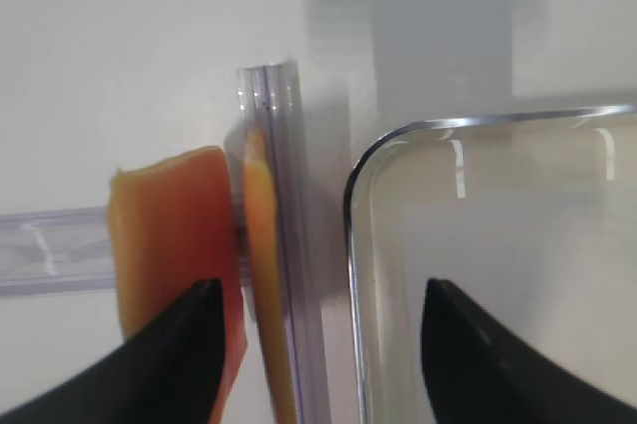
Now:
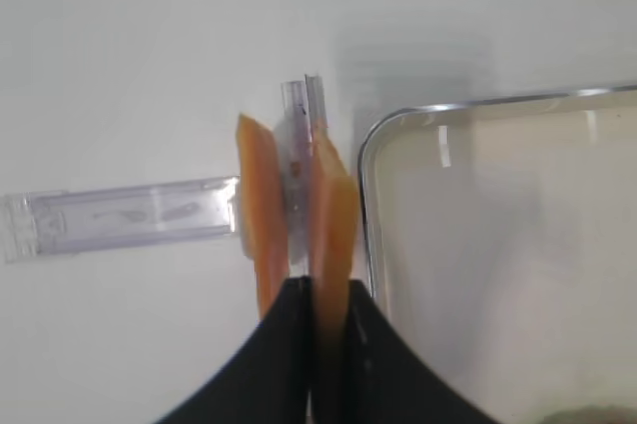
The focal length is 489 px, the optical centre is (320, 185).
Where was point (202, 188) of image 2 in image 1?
hidden
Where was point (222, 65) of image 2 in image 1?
[148, 41]
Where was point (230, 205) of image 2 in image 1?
hidden
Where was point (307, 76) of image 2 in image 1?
[275, 62]
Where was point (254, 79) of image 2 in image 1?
[196, 64]
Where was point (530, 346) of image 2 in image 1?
out of view
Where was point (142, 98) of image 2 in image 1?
[32, 88]
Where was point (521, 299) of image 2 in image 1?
hidden
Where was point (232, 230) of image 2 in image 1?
hidden
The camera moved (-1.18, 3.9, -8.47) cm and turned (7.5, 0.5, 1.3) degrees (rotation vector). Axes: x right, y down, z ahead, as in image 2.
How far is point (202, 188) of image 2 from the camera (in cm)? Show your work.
Match in image 1: hidden, so can't triangulate
Depth by eye ~ 27.8 cm
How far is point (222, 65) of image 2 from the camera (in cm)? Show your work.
Match in image 1: (148, 41)
Lens distortion: small
Corrected for the turn = (148, 41) rotated by (-7.5, -0.5, -1.3) degrees = (146, 112)
Disparity in x = 146 - 222 = -76 px
Pixels from centre = 146 - 320 = -174 px
Depth = (focal length * move right - pixels from centre * move ahead) / disparity = (489 * (-1.18) - (-174) * (-8.47)) / (-76) = (-577.02 - 1473.78) / (-76) = -2050.8 / (-76) = 27.0 cm
